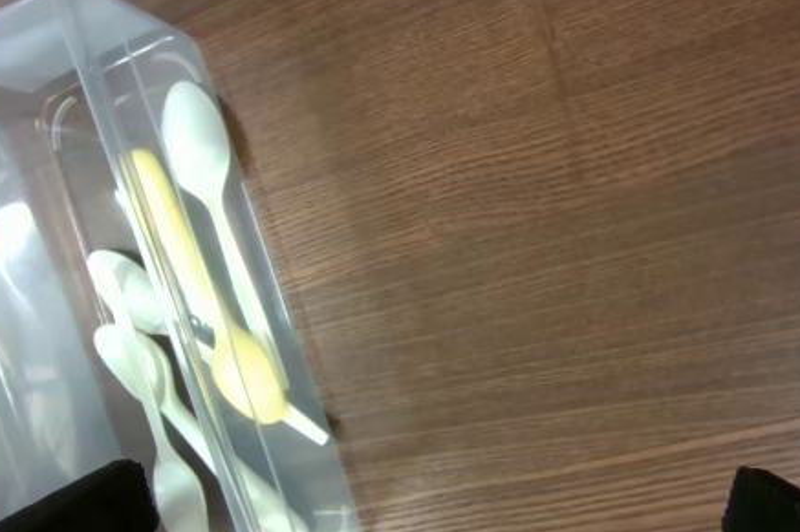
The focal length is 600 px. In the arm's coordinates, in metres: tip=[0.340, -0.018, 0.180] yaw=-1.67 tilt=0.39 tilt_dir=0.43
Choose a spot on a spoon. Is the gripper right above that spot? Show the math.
Spoon: at (180, 500)
Going straight down, the gripper lands at: (521, 311)
Offset right in the image ≈ -0.181 m
Offset up in the image ≈ -0.109 m
Image right, in the arm's axes = (cos(yaw), sin(yaw)) = (cos(-1.67), sin(-1.67)) = (-0.099, -0.995)
Image up, in the arm's axes = (-sin(yaw), cos(yaw)) = (0.995, -0.099)
Move = offset right × image right + offset up × image up = -0.181 × (-0.099, -0.995) + (-0.109) × (0.995, -0.099) = (-0.091, 0.191) m
Goal = tip + move = (0.340, -0.018) + (-0.091, 0.191) = (0.249, 0.173) m
Distance to move = √((-0.091)² + 0.191²) = 0.212 m
Lined up (within 0.02 m)? 0.212 ≥ 0.02, so no
